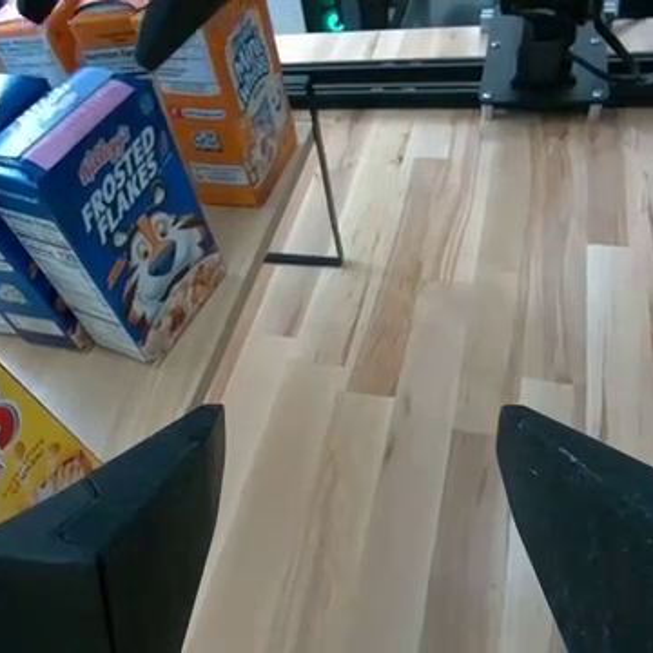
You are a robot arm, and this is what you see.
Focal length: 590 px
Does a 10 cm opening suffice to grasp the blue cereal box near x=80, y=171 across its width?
yes
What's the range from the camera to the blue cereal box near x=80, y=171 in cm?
roughly 22.9 cm
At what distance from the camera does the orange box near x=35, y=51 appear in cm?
roughly 31.6 cm
